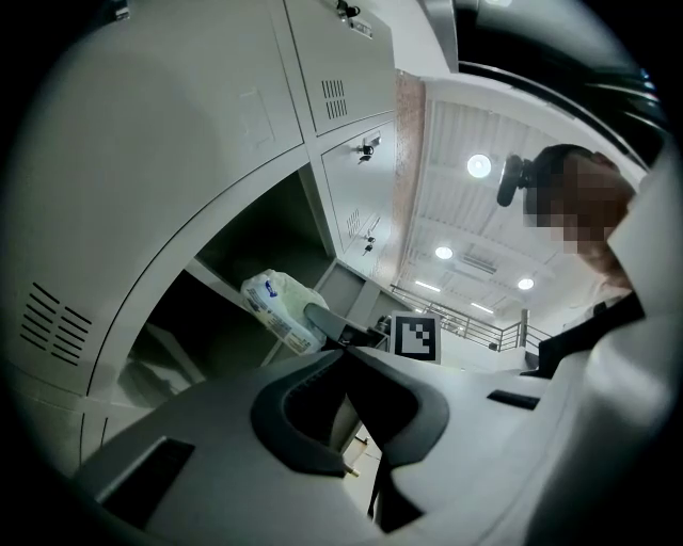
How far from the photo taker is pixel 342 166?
11.61 inches

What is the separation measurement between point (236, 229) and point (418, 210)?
4749 millimetres

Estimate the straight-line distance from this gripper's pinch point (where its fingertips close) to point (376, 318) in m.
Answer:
0.30

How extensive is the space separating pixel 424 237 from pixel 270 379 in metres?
5.26

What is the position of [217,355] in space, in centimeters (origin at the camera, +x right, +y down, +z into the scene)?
(-31.6, 21.1, 31.6)

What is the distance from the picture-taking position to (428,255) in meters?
4.95

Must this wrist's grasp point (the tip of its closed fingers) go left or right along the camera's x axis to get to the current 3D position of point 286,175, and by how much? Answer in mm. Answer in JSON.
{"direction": "left", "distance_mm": 87}

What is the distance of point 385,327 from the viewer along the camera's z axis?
217mm

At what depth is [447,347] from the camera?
12.462ft

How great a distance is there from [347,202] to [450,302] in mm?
6178

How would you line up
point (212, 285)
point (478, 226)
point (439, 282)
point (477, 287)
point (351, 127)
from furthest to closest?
1. point (439, 282)
2. point (477, 287)
3. point (478, 226)
4. point (351, 127)
5. point (212, 285)

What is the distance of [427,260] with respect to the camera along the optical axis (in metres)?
5.04

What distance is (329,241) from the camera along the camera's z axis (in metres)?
0.38

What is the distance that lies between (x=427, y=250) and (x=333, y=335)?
5416 millimetres

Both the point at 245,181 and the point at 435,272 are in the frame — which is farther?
the point at 435,272

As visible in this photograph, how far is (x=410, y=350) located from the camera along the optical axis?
0.17 m

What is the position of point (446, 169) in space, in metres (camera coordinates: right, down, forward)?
(2.329, -2.319, 2.903)

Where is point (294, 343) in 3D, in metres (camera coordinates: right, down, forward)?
(-0.069, 0.102, 0.210)

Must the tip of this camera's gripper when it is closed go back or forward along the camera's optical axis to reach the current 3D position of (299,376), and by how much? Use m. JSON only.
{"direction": "back", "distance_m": 0.043}

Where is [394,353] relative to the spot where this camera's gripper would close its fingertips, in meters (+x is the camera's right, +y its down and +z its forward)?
(0.051, 0.042, 0.060)

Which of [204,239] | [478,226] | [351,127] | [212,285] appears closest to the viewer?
[204,239]

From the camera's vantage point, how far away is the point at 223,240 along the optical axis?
48.1 centimetres

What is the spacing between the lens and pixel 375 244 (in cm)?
68.7

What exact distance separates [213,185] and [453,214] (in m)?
4.82

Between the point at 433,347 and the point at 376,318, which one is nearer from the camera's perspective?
the point at 433,347

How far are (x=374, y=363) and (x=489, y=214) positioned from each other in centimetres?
471.4
